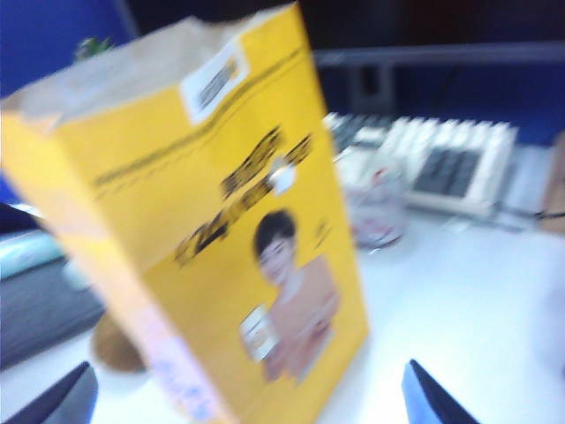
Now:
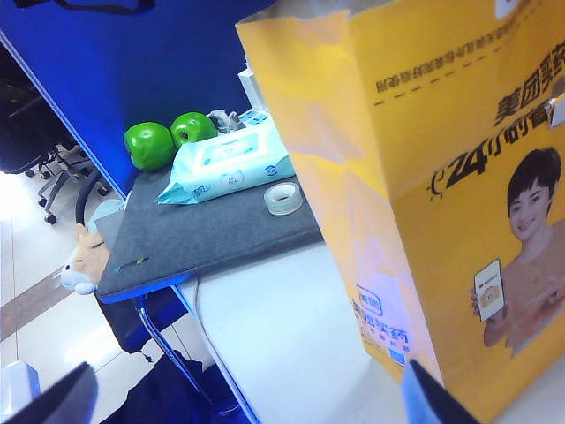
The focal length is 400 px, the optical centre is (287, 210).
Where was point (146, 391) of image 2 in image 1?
out of view
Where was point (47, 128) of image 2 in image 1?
out of view
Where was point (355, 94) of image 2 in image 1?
[78, 188]
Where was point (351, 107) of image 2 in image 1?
[81, 198]
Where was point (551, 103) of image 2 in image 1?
[273, 176]
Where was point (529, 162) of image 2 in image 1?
[265, 222]
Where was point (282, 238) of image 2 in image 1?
[87, 314]
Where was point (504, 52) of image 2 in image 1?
[217, 143]
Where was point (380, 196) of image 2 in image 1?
[129, 273]
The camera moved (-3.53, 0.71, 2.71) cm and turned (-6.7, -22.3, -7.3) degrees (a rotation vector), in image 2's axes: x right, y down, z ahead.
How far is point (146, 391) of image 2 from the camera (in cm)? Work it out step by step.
Match in image 1: out of view, so can't triangulate
Depth ~ 108.3 cm
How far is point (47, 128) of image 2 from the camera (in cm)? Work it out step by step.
Match in image 1: out of view, so can't triangulate
Depth ~ 213.6 cm
